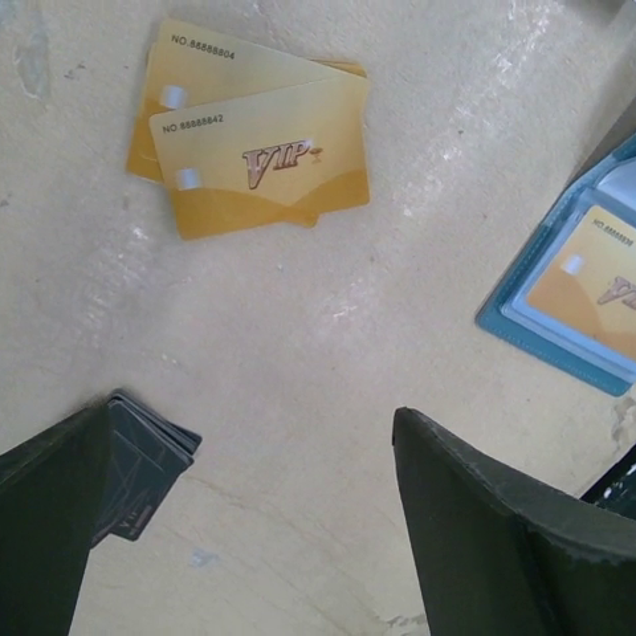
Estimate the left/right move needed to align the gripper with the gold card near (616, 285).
6.7 inches to the right.
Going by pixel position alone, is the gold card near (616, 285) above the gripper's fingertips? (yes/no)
Yes.
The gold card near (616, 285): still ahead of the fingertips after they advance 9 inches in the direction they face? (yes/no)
No.
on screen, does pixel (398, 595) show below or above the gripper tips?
Below.
